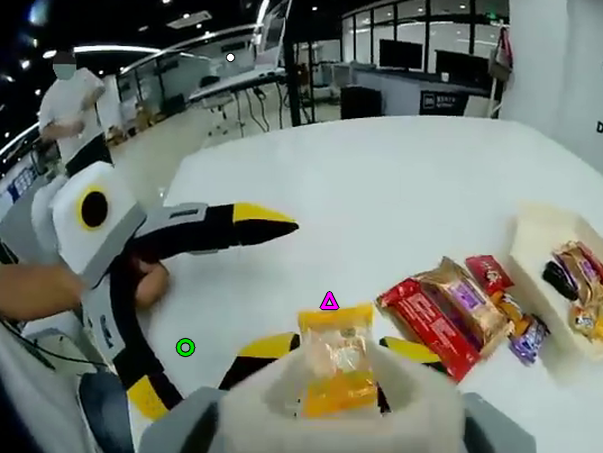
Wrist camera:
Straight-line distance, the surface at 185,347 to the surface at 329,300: 12.1 cm.
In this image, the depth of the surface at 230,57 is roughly 413.1 cm.
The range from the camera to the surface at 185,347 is 15.2 cm.
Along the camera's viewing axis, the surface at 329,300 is 17.3 cm out.
